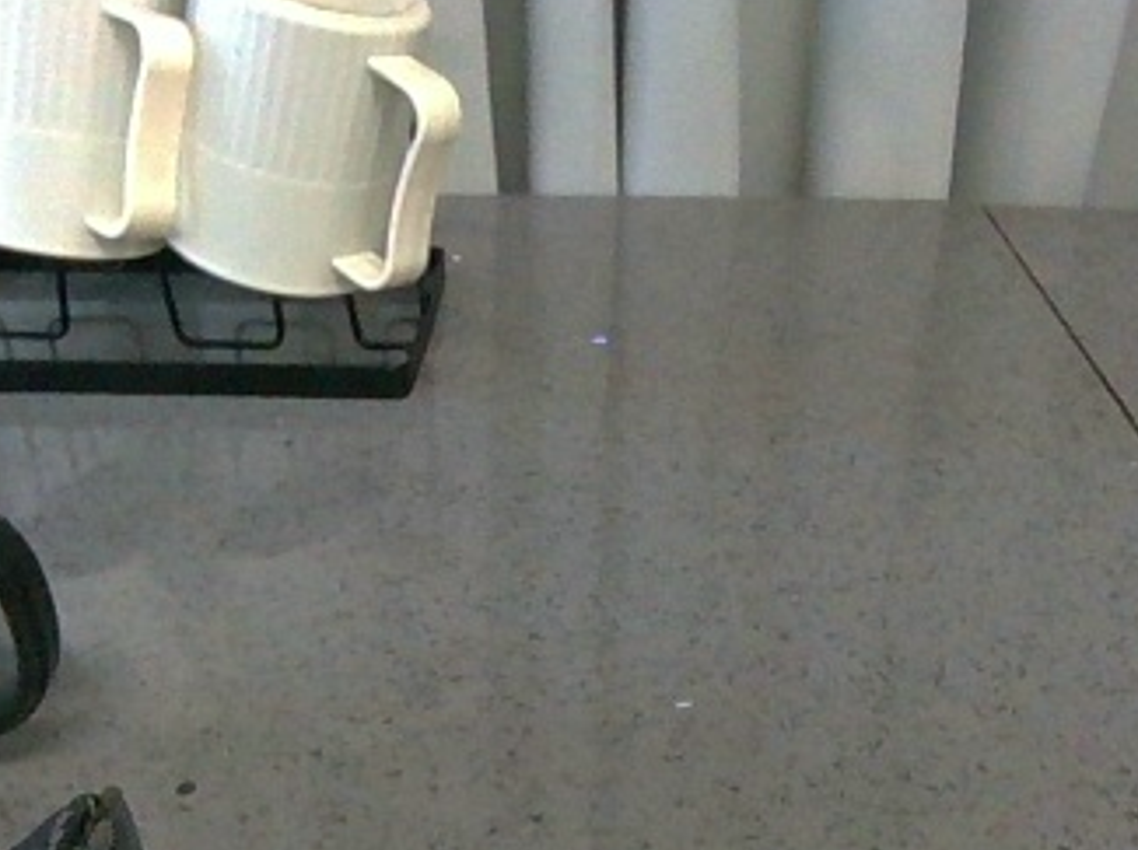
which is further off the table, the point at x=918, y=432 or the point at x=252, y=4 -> The point at x=252, y=4.
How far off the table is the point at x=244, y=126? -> 110 mm.
